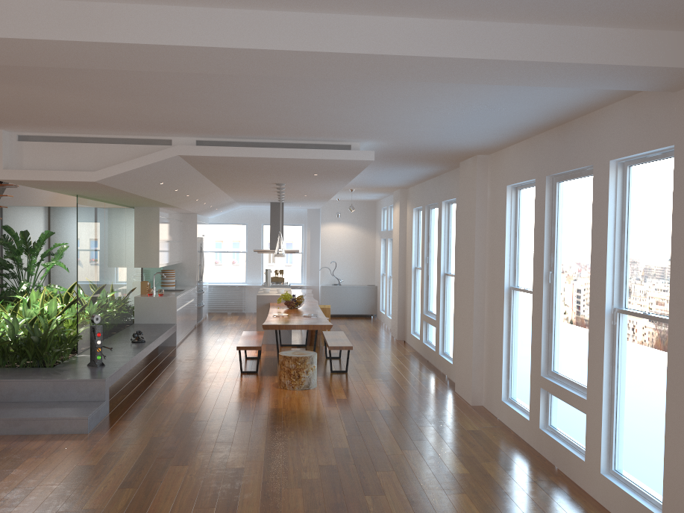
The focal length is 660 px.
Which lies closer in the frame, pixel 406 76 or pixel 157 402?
pixel 406 76

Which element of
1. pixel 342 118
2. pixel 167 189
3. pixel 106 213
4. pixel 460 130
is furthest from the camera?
pixel 106 213

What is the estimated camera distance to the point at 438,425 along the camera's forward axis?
250 inches

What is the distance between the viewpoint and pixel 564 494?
4615 mm

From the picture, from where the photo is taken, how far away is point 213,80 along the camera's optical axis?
3959 mm

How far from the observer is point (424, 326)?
1025cm

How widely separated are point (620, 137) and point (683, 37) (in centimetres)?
116

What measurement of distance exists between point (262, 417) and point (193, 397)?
45.6 inches

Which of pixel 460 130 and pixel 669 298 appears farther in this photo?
pixel 460 130

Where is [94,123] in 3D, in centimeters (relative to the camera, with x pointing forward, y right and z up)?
(551, -204, 110)

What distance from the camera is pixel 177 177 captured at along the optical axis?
7.44 metres

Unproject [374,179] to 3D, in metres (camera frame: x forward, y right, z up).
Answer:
(10.03, 0.49, 1.17)

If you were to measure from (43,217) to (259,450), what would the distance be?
7563mm

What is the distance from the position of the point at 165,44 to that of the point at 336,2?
779 mm

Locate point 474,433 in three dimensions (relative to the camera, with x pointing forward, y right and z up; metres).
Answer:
(6.09, 1.23, -1.64)

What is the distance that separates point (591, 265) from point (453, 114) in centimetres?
147

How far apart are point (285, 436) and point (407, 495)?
1.66 meters

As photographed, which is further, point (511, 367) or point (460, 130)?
point (511, 367)

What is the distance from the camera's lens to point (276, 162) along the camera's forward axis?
6541 mm

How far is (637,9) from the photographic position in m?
2.89

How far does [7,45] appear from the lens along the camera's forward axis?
9.89 ft

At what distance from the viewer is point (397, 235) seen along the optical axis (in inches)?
469

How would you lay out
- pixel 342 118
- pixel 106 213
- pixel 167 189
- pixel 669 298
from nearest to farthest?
pixel 669 298
pixel 342 118
pixel 167 189
pixel 106 213
